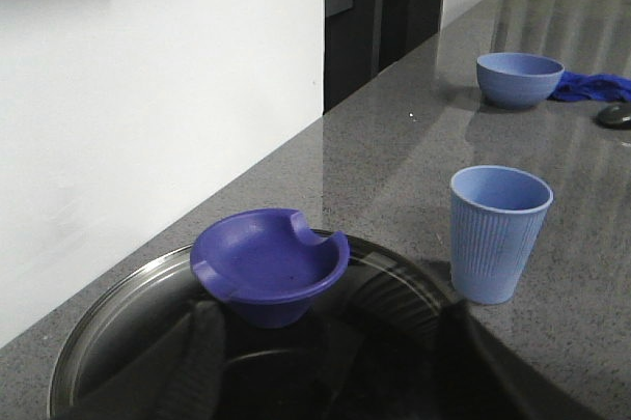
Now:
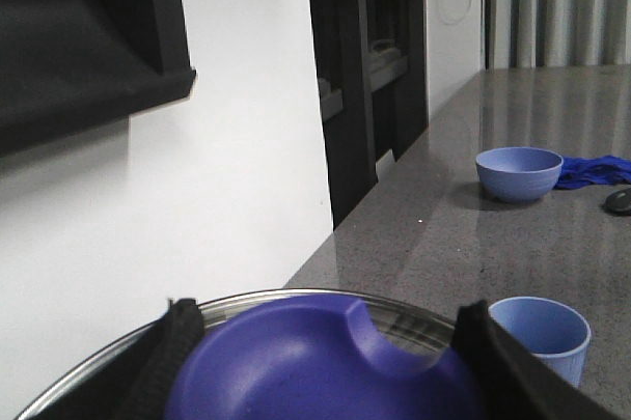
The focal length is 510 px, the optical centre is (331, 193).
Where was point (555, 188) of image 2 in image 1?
[551, 98]
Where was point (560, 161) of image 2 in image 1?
[561, 69]
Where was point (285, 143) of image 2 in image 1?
[281, 7]
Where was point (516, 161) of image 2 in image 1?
[516, 65]
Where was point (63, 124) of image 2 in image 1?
out of view
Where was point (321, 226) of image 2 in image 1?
[311, 107]
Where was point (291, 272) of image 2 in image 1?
[274, 145]
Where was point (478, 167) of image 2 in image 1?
[478, 68]
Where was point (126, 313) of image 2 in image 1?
[102, 135]
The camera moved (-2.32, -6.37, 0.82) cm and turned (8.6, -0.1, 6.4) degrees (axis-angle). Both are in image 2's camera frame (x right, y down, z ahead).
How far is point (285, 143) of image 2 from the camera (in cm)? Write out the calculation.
Match in image 1: (281, 7)
Lens distortion: small
Without the rotation = (281, 7) rotated by (-8.6, 0.1, -6.4) degrees = (268, 96)
Parallax in y = 96 − 143 = -47 px
Pixels from centre = 96 − 193 = -97 px
Depth = (focal length × move down − pixels from centre × move ahead) / parallax = (510 × (-6.37) − (-97) × 0.82) / (-47) = (-3248.7 − (-79.54)) / (-47) = -3169.16 / (-47) = 67.4 cm
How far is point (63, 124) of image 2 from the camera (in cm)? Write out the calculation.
Match in image 1: out of view, so can't triangulate
Depth by eye ≈ 30.5 cm
